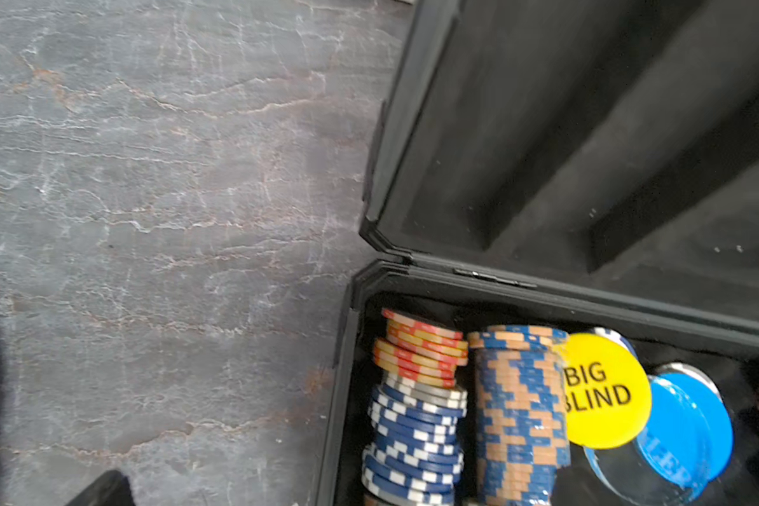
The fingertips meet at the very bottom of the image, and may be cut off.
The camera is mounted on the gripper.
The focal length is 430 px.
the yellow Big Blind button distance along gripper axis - 9 centimeters
